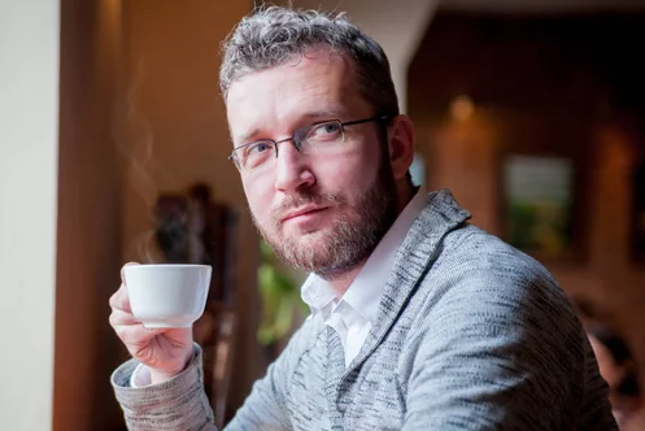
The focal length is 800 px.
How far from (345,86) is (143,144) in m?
1.36

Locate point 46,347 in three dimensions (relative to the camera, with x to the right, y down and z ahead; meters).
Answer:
(-0.51, 0.24, 1.50)

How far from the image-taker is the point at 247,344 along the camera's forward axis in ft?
9.45

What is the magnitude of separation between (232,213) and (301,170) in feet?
4.36

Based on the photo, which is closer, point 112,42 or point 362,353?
point 362,353

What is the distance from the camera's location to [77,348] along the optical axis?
1699 millimetres

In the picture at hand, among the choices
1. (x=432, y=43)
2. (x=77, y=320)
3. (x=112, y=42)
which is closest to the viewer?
(x=77, y=320)

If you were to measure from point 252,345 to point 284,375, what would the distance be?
59.1 inches

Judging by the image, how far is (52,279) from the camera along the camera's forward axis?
4.94ft

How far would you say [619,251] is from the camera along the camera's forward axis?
647 centimetres

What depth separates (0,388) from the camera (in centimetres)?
148

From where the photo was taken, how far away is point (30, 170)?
1499 mm

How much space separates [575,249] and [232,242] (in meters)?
4.53

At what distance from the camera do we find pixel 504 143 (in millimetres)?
6422

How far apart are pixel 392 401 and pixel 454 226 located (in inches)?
10.3

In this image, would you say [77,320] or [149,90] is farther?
[149,90]

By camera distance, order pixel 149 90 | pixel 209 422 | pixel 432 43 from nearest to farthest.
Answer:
1. pixel 209 422
2. pixel 149 90
3. pixel 432 43

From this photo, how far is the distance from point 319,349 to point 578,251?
18.1 ft

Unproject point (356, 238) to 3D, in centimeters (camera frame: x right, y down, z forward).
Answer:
(5, 3, 119)

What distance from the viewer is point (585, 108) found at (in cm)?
648

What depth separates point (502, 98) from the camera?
6452 mm

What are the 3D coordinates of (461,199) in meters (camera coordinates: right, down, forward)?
(1.09, -0.13, 6.29)

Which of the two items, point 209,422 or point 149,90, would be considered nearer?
point 209,422
